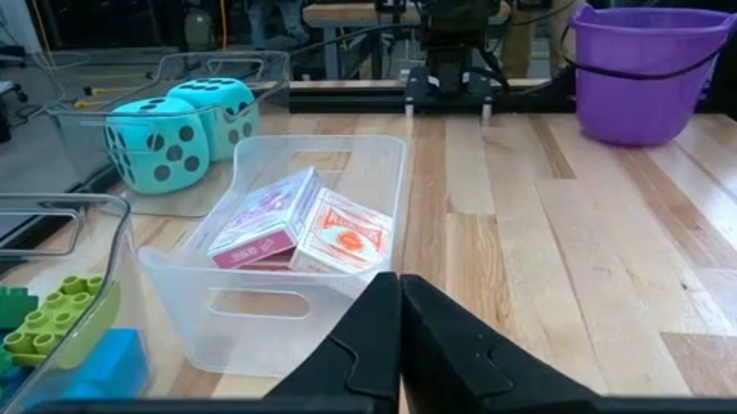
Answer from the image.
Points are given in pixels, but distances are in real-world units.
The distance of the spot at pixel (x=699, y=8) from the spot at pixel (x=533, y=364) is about 736 millimetres.
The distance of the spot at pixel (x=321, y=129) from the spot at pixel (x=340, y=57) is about 1490 millimetres.
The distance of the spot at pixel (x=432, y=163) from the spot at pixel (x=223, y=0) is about 4496 millimetres.
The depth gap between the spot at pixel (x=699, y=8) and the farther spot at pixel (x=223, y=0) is 3814 millimetres.
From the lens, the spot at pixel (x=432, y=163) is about 565 millimetres away.
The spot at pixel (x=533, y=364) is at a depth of 66 millimetres.
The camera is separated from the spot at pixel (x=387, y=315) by 83 millimetres.
